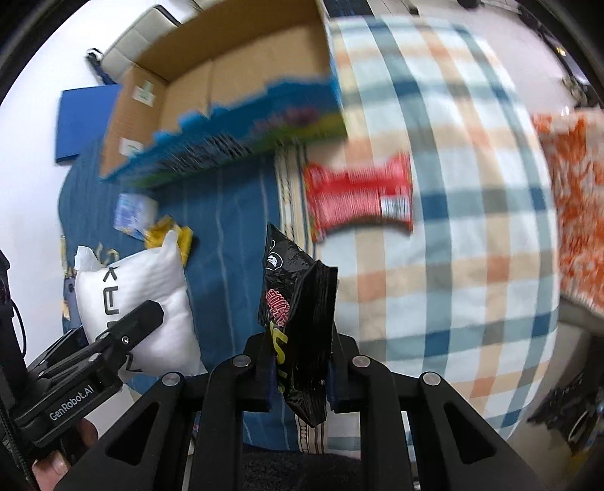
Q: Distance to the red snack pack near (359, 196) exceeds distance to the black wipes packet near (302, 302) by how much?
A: approx. 0.182m
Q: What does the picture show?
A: A gripper is at a table with a checked cloth, several packets, a white bag and a cardboard box on it.
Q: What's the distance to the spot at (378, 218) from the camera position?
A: approx. 0.269m
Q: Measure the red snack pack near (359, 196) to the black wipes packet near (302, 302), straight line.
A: approx. 0.214m
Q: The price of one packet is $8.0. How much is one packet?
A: $8.0
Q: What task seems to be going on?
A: A packet is being picked up or moved with the gripper.
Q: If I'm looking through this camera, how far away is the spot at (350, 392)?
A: approx. 0.064m
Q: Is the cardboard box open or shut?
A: The cardboard box is open.
